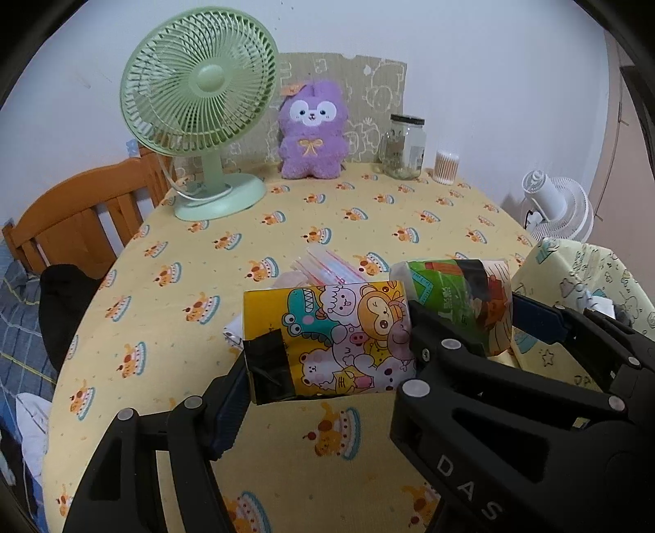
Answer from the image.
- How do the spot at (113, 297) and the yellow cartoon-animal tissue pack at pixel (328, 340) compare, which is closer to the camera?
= yellow cartoon-animal tissue pack at pixel (328, 340)
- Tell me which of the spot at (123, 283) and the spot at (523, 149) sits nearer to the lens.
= spot at (123, 283)
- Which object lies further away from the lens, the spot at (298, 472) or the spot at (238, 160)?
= spot at (238, 160)
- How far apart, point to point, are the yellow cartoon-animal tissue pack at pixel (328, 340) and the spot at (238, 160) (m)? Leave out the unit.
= 0.566
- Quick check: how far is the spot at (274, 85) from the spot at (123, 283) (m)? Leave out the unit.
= 0.340
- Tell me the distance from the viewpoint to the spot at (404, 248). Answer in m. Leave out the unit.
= 0.301
